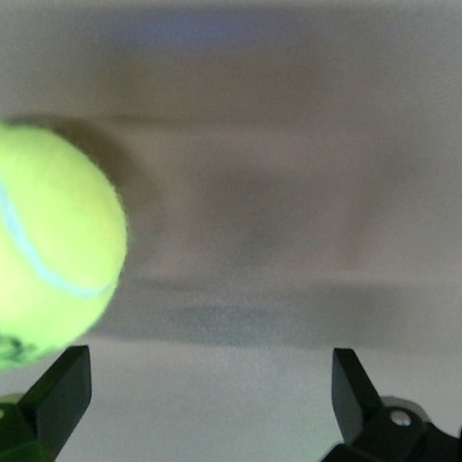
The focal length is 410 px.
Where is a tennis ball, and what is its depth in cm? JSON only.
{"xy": [13, 221], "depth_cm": 10.0}
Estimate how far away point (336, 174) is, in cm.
13.0
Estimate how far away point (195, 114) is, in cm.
12.2
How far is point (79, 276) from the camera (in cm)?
11.0
